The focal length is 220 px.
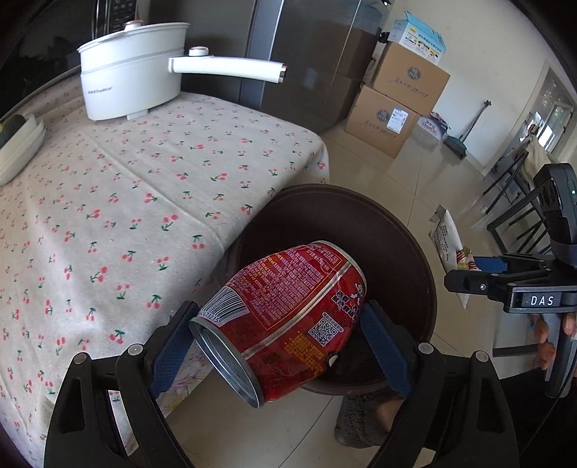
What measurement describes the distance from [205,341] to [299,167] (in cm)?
23.5

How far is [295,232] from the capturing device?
13.41 inches

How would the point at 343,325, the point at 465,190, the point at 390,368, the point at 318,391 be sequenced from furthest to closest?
the point at 465,190
the point at 318,391
the point at 343,325
the point at 390,368

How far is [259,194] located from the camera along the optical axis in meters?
0.22

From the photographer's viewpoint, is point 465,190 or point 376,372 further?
point 465,190

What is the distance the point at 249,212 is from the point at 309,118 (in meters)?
0.69

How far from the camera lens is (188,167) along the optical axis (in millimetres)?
222

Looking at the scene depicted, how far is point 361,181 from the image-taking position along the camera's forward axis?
83.8 centimetres

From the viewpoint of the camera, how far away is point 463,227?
90.7 cm

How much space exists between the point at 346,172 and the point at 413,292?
2.262 feet

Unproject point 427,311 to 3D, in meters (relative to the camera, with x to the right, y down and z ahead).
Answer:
(0.181, 0.085, 0.222)

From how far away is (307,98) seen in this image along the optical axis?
614 mm

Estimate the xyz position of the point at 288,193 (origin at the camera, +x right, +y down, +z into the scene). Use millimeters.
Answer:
(8, -62, 272)

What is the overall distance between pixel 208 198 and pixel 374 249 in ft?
0.84

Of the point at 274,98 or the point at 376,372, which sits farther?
the point at 274,98

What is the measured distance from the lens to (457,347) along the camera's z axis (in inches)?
19.97

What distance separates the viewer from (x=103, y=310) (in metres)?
0.12
